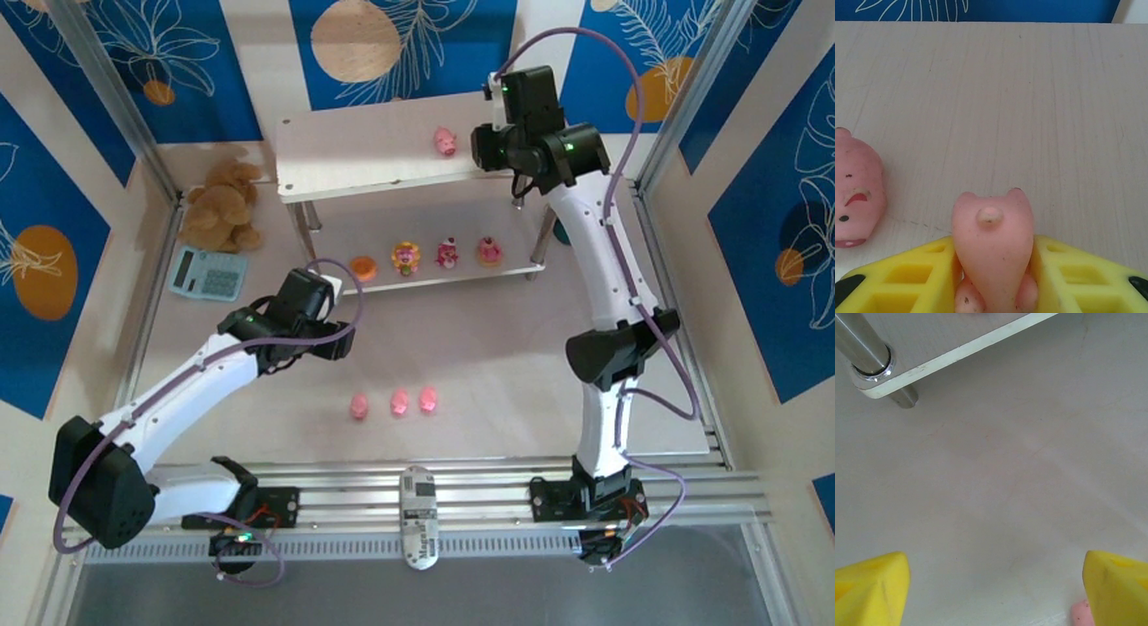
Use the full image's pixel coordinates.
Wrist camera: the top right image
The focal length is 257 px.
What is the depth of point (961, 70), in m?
0.159
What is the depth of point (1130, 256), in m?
0.105
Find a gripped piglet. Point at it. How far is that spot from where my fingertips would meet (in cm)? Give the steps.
Where the fingertips would meet: pixel (996, 248), depth ≈ 9.4 cm
Gripped piglet: pixel (993, 221), depth ≈ 7.3 cm
Forward = object depth - fingertip depth = 7.3 - 9.4 = -2.1 cm
Right of the fingertips ≈ -0.1 cm
Down from the fingertips ≈ -1.5 cm
Straight-line distance = √(forward² + right² + down²) = √((-2.1)² + (-0.1)² + (-1.5)²) = 2.6 cm
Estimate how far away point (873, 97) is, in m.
0.152
